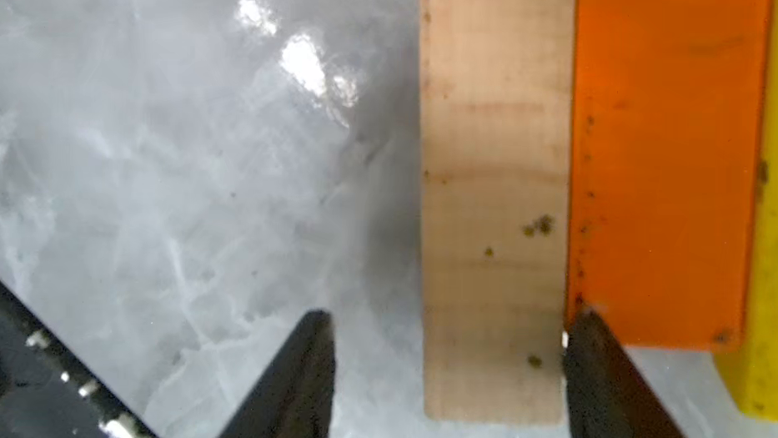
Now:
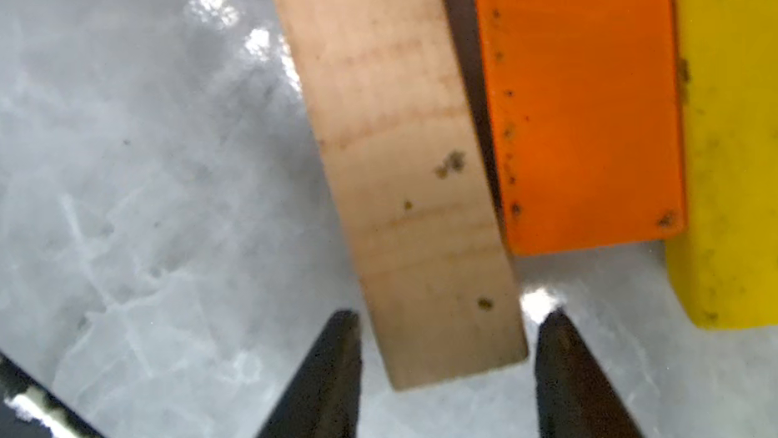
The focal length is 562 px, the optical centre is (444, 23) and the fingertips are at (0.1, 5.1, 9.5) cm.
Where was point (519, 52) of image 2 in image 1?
[606, 157]
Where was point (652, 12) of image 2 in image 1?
[738, 140]
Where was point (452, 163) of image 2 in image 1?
[540, 225]
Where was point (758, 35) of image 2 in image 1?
out of view
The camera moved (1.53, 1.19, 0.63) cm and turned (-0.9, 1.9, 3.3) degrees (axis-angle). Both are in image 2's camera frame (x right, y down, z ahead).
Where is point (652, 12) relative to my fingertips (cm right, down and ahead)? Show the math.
Match in image 1: (738, 140)
Lens distortion: small, but non-square pixels can throw off triangulation
Depth by eye ≈ 8.4 cm
Right of the camera = (x - centre x) * depth / focal length = (652 - 444) * 8.4 / 562 = 3.1 cm
Down from the camera = (y - centre y) * depth / focal length = (12 - 23) * 8.4 / 562 = -0.2 cm
Offset = (right, down, depth) - fingertips = (3.1, -0.2, 8.4) - (0.1, 5.1, 9.5) = (3.0, -5.3, -1.1) cm
Between the fingers? no
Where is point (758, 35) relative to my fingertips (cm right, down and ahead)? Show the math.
Match in image 1: out of view, so can't triangulate
Depth by eye ≈ 8.4 cm
Right of the camera = (x - centre x) * depth / focal length = (758 - 444) * 8.4 / 562 = 4.7 cm
Down from the camera = (y - centre y) * depth / focal length = (35 - 23) * 8.4 / 562 = 0.2 cm
Offset = (right, down, depth) - fingertips = (4.7, 0.2, 8.4) - (0.1, 5.1, 9.5) = (4.6, -4.9, -1.1) cm
Between the fingers? no
